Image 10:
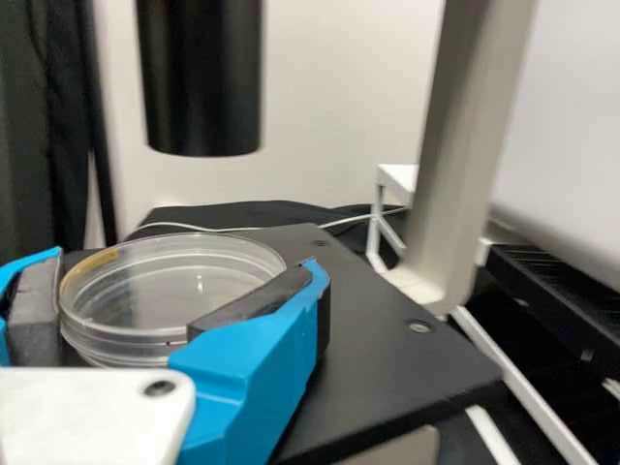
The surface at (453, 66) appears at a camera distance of 21.2cm.
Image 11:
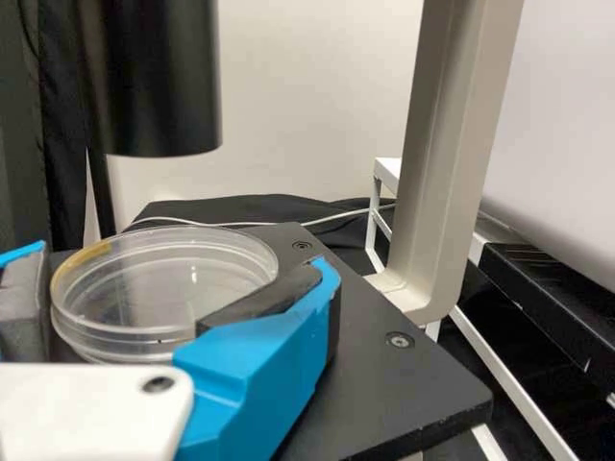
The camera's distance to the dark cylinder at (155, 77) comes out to 12.7cm.
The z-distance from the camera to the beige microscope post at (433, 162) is 20.6cm.
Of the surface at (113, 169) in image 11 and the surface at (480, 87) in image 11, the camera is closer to the surface at (480, 87) in image 11.
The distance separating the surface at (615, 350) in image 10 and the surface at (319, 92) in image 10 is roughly 67.7cm.
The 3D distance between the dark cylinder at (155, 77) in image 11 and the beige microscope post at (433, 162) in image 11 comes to 13.3cm.
